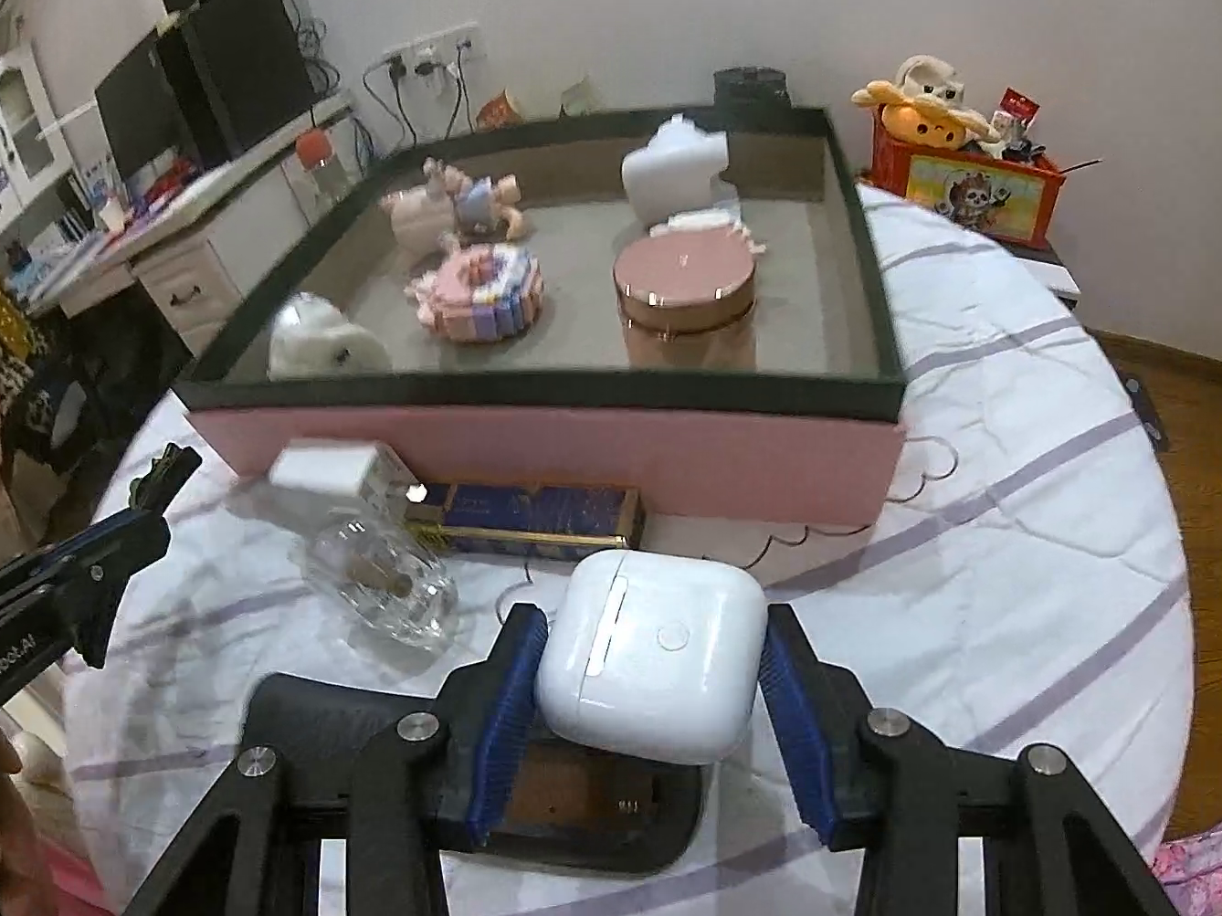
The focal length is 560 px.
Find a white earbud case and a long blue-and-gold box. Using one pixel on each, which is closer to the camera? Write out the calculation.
White earbud case: at (650, 658), depth ≈ 10.0 cm
Long blue-and-gold box: at (541, 516), depth ≈ 17.1 cm
Comparison: 10.0 < 17.1
Closer: white earbud case
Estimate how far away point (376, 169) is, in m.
0.290
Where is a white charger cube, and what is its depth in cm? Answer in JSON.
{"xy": [331, 470], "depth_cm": 16.4}
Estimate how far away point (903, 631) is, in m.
0.143
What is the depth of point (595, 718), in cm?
9.5
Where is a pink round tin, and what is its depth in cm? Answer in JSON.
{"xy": [687, 292], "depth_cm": 15.8}
